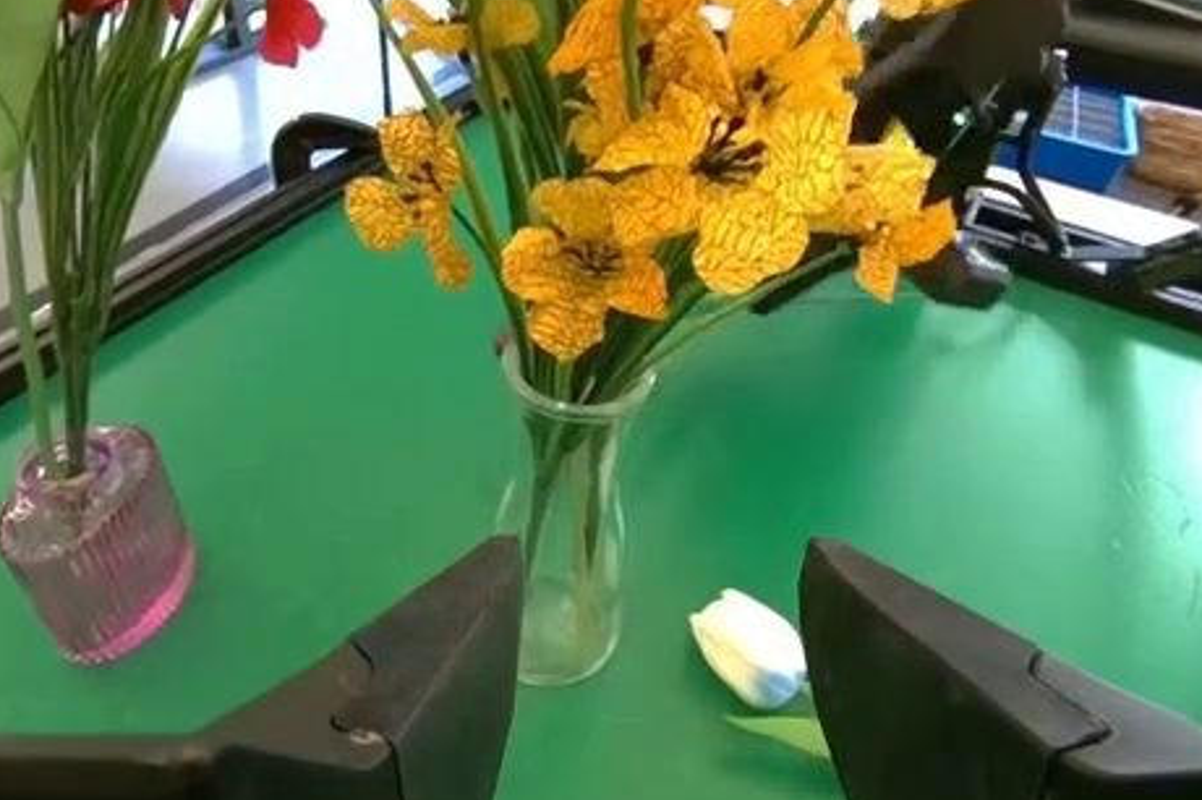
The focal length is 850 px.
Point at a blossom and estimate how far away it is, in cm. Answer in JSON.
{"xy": [398, 207], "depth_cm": 18.0}
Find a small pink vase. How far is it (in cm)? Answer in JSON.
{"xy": [92, 534], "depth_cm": 29.7}
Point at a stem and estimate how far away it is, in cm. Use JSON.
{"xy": [11, 205], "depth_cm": 25.3}
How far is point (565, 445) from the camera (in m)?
0.252
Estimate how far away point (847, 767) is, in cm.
8.9
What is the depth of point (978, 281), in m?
0.372
